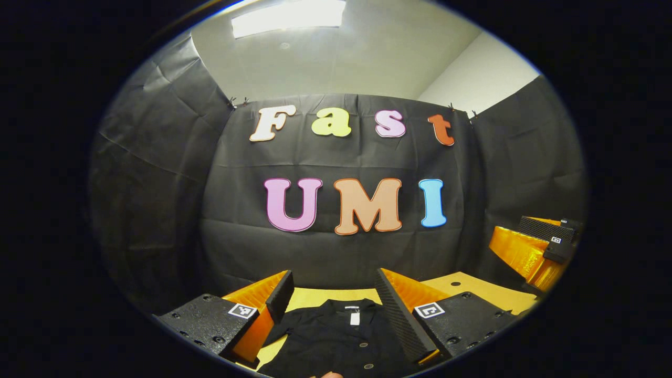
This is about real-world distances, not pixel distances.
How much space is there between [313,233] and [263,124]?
0.810 m

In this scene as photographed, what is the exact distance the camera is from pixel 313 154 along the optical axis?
2.771 feet

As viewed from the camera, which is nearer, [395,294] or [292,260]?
[395,294]

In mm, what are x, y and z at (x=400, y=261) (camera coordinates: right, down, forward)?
(322, 396, 716)

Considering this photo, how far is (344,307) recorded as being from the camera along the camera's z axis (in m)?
0.477

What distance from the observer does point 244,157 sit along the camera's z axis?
852mm

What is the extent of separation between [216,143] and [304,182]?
712 mm

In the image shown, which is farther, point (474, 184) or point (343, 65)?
point (343, 65)

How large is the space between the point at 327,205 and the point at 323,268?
34.7 cm

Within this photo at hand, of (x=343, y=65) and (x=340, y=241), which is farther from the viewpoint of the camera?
(x=343, y=65)

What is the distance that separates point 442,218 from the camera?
74.3 centimetres

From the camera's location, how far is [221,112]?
2.695ft

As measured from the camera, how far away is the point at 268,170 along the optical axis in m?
0.830

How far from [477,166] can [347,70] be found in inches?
78.21

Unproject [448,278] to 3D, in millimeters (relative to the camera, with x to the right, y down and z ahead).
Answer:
(610, 538, 625)

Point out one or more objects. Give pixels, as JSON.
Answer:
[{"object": "yellow wooden tabletop", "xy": [474, 287]}, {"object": "black buttoned fabric garment", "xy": [336, 340]}, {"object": "neck tag", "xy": [355, 318]}]

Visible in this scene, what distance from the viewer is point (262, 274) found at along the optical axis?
2.279 ft

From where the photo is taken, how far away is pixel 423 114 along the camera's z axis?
2.949 feet
